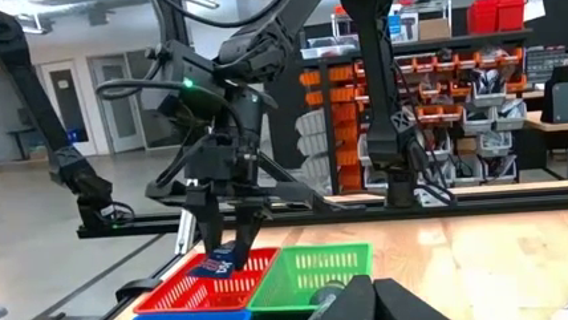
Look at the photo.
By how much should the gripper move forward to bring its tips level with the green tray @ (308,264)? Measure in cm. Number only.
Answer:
37.4
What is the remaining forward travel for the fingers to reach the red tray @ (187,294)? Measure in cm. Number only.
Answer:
34.8
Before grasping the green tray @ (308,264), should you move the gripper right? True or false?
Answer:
False.
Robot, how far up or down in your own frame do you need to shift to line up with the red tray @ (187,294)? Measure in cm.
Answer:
down: 20.9
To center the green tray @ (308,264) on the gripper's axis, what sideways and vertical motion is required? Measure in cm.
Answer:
left: 3.6, then down: 18.2
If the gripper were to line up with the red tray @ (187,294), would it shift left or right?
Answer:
left
